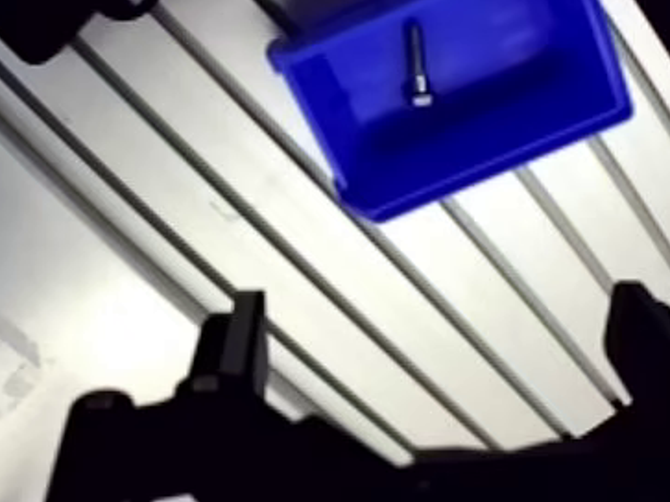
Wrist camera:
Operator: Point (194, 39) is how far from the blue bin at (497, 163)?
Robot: 19.0 cm
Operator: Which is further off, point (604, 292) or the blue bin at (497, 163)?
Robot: point (604, 292)
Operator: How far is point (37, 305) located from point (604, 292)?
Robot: 40.2 cm
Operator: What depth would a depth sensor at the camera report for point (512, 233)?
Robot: 45.8 cm
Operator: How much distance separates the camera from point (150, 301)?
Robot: 46.7 cm
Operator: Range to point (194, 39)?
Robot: 40.1 cm
